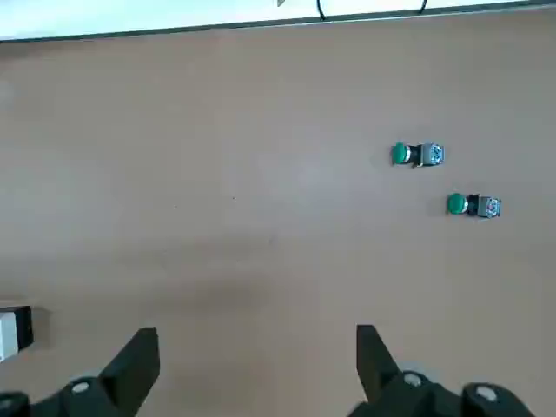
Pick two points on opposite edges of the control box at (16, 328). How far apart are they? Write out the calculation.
Physical span ≈ 7.7 cm
Edges: (16, 307), (16, 354)
Span in the image = 354 - 307 = 47 px
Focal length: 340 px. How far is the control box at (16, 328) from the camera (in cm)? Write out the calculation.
Distance = focal length · physical span / span in the image = 340 · 7.7 / 47 = 55.7 cm
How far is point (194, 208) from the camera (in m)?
0.598
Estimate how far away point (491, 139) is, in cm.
59.9
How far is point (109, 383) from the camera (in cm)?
10.5
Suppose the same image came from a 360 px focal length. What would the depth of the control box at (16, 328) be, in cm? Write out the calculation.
Distance = focal length · physical span / span in the image = 360 · 7.7 / 47 = 59.0 cm
